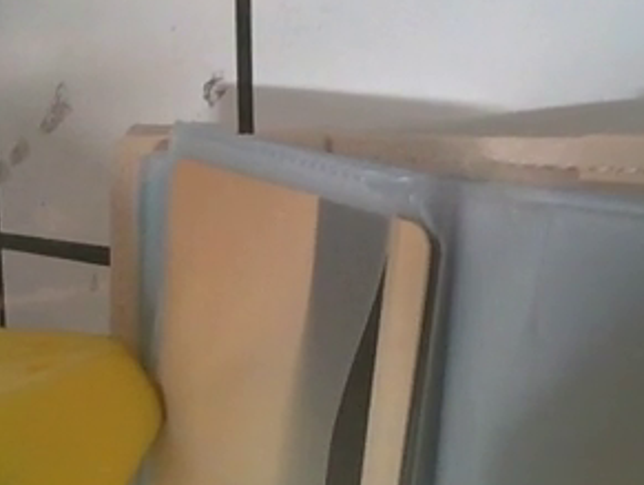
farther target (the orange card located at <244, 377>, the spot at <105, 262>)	the spot at <105, 262>
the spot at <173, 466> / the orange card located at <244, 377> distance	29 mm
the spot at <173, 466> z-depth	148 mm
